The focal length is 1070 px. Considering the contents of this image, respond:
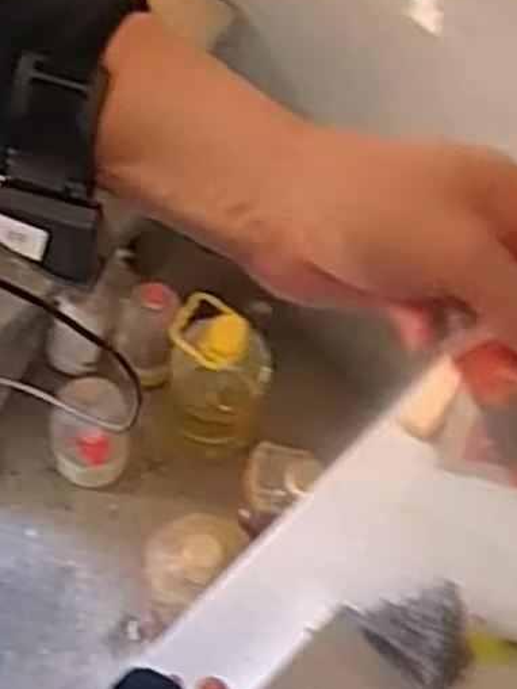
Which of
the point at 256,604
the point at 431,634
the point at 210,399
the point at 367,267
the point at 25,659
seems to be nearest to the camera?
the point at 367,267

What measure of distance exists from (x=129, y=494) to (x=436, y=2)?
903mm

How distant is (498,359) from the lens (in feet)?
1.469

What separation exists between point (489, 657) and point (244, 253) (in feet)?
1.649

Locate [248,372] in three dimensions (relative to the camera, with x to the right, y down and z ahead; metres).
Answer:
(-0.017, 0.046, 1.671)

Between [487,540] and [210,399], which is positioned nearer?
[487,540]

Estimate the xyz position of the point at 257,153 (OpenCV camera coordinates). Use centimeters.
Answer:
(-0.1, -7.1, 41.5)

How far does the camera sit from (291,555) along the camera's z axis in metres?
0.844

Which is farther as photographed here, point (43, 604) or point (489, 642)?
point (43, 604)

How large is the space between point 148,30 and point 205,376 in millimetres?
1274

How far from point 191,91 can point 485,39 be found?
73.7 centimetres

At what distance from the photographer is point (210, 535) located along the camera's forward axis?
134.0 cm

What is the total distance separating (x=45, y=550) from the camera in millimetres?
1645

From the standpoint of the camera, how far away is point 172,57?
0.424 metres

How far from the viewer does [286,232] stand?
42.1 cm

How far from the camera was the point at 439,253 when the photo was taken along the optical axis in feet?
1.352

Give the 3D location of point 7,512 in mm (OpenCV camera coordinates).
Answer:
(-403, 269, 1677)

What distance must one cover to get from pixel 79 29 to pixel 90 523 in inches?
52.12

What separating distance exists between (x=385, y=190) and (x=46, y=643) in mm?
1295

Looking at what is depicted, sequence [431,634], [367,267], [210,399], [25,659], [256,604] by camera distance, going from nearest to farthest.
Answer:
[367,267] < [431,634] < [256,604] < [25,659] < [210,399]

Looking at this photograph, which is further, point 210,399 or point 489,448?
point 210,399

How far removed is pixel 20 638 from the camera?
1554 millimetres

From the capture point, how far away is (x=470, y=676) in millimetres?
806
